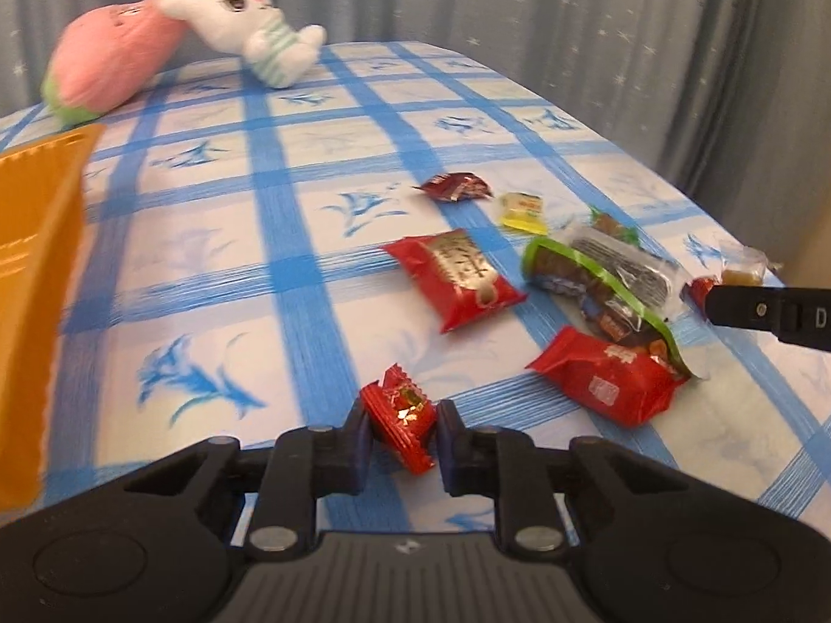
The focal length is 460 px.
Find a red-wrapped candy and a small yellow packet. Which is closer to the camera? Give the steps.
Red-wrapped candy: pixel (404, 414), depth ~ 14.1 cm
Small yellow packet: pixel (522, 209), depth ~ 28.7 cm
Compare the depths: 14.1 < 28.7
Closer: red-wrapped candy
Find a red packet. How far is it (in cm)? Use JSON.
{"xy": [624, 385], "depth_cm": 16.6}
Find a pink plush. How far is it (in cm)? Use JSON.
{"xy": [113, 47], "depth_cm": 35.5}
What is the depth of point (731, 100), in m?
0.94
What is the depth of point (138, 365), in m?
0.19
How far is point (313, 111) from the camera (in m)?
0.41
